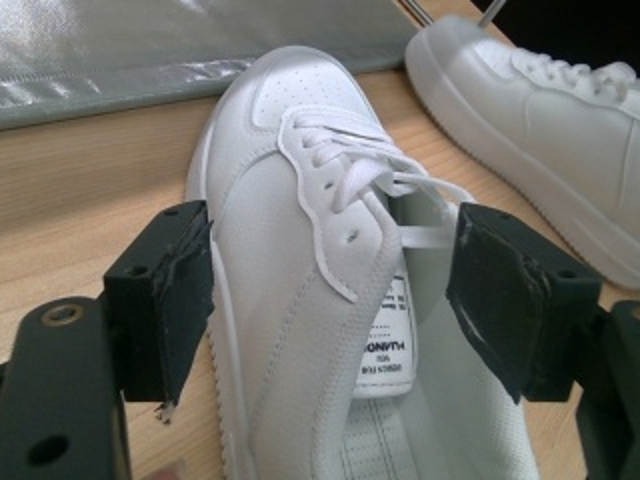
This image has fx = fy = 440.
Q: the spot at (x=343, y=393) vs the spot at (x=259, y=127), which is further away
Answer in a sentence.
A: Ranking the spot at (x=343, y=393) and the spot at (x=259, y=127) by depth, the farther comes out as the spot at (x=259, y=127).
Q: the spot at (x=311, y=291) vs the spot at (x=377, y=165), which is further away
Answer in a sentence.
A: Ranking the spot at (x=311, y=291) and the spot at (x=377, y=165) by depth, the farther comes out as the spot at (x=377, y=165).
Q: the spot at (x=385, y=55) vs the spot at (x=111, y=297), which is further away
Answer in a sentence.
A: Ranking the spot at (x=385, y=55) and the spot at (x=111, y=297) by depth, the farther comes out as the spot at (x=385, y=55).
